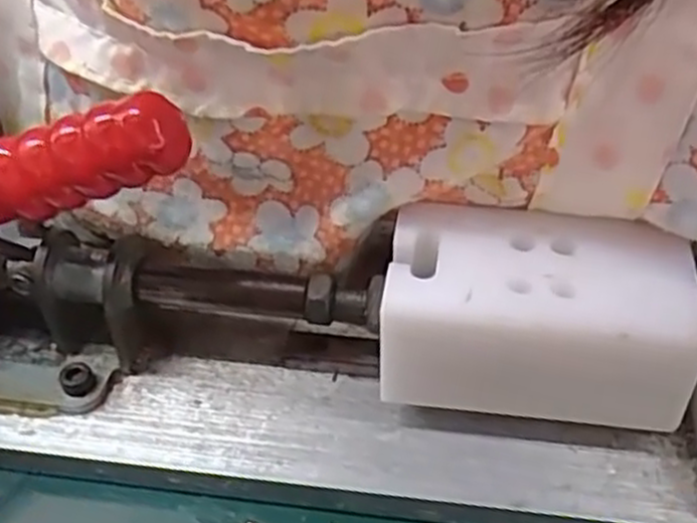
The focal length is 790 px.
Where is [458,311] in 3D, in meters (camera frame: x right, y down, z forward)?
(0.025, 0.011, 0.179)

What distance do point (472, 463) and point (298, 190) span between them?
3.27 inches

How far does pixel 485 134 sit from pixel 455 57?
19 mm

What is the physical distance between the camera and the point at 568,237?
0.195 meters

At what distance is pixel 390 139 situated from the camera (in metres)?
0.192

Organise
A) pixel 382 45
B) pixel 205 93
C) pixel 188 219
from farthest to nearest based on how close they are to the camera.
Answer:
pixel 188 219, pixel 205 93, pixel 382 45

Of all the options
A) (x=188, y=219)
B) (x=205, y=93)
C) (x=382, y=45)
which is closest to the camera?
(x=382, y=45)

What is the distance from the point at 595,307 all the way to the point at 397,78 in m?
0.068

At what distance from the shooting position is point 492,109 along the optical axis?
0.175 meters

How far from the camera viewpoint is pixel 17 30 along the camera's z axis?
0.713 ft

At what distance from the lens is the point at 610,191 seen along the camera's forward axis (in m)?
0.182

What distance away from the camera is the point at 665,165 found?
0.172 meters

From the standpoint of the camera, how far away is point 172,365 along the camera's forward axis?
0.733 feet

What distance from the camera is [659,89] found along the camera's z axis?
0.539ft

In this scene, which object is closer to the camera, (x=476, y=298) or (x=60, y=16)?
(x=476, y=298)

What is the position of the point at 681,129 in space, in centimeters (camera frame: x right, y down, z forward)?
(7.1, -2.8, 16.6)

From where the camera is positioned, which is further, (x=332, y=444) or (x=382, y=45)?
(x=332, y=444)

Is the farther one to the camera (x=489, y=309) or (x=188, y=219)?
(x=188, y=219)

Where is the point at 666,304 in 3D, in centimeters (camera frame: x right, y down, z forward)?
(7.3, 1.0, 18.0)

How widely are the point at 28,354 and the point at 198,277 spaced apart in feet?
0.195

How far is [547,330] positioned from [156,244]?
0.112m

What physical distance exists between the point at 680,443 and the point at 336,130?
0.117 meters

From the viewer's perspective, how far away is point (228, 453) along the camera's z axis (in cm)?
20.1
